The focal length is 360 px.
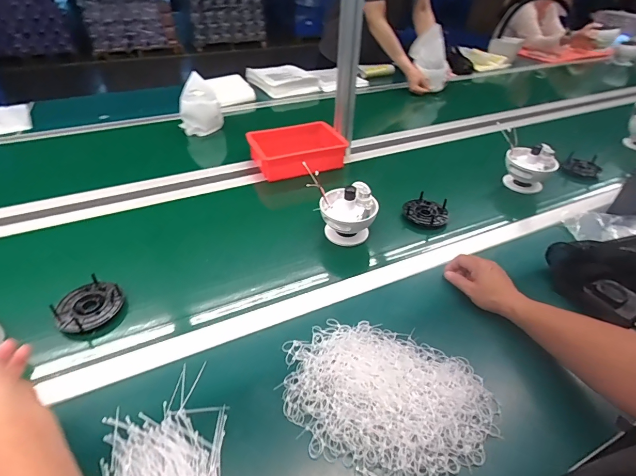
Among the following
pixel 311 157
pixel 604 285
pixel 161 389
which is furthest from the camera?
pixel 311 157

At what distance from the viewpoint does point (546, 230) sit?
0.80 m

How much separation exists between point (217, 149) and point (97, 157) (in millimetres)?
428

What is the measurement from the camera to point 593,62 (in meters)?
2.06

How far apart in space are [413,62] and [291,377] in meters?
1.42

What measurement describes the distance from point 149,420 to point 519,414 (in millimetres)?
522

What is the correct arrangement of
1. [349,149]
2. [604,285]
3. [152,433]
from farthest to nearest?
[349,149]
[604,285]
[152,433]

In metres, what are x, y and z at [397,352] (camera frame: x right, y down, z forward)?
(0.116, 0.169, 0.543)

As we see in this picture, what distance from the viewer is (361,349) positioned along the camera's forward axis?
0.55m

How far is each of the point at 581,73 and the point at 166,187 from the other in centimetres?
239.8

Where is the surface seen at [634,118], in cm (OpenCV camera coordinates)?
(102.3, -38.8, 118.3)

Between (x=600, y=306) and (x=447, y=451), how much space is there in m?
0.38

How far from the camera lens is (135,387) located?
0.52 metres

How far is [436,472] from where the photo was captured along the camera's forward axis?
0.45m

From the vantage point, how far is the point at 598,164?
106.4cm

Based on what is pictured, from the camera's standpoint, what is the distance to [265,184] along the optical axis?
97.6 cm

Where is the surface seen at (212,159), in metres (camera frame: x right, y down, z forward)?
(-0.356, -0.264, 1.213)

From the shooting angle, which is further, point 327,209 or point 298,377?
point 327,209

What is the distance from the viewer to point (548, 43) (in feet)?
6.75

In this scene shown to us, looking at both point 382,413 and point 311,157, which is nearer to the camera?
point 382,413

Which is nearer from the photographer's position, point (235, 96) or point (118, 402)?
point (118, 402)

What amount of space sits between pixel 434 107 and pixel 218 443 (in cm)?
146.9

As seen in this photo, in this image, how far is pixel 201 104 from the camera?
1091 millimetres
